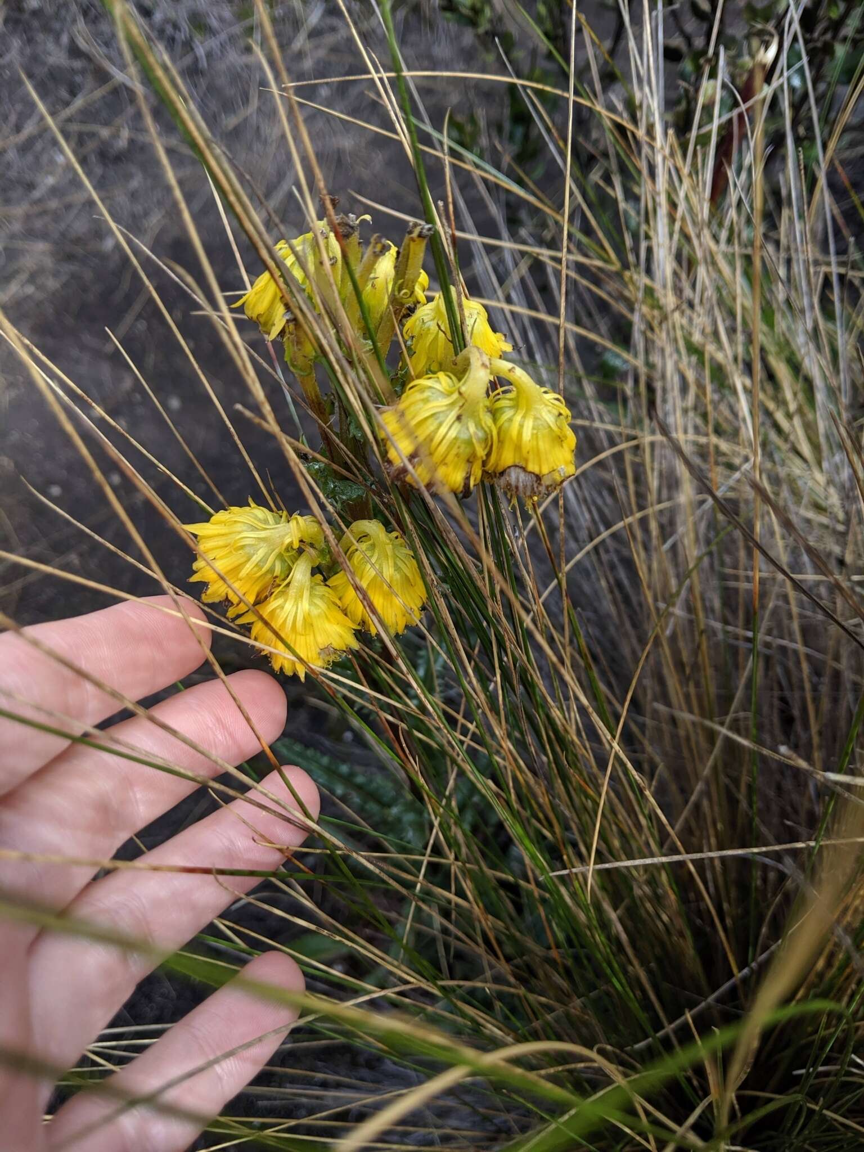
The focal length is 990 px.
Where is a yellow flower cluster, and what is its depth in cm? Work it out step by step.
Position in the image: (300, 592)
Edge pixels: (196, 560), (422, 608)
Span in the image = √((422 − 196)² + (608 − 560)²) = 231 px
Physical span ≈ 4.9 cm
Depth = focal length × physical span ÷ span in the image = 990 × 4.9 ÷ 231 = 21.0 cm
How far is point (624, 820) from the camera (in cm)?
26.8
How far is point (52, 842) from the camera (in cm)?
24.6
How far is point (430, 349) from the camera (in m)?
0.203
